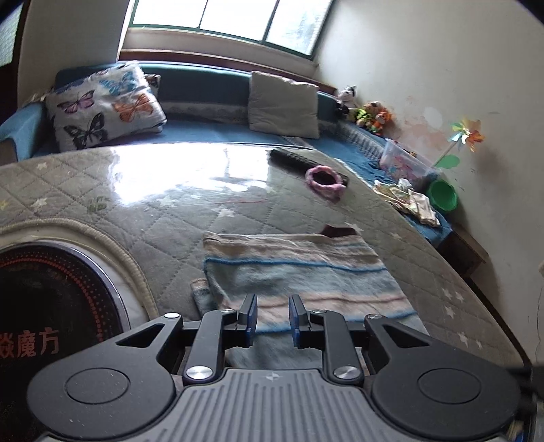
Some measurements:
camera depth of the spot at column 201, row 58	1.59 meters
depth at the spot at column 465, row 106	1.22 meters
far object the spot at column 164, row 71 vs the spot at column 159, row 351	the spot at column 164, row 71
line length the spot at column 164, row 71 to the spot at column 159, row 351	1.70 meters
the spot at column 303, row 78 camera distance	2.21 meters
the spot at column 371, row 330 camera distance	0.08 meters
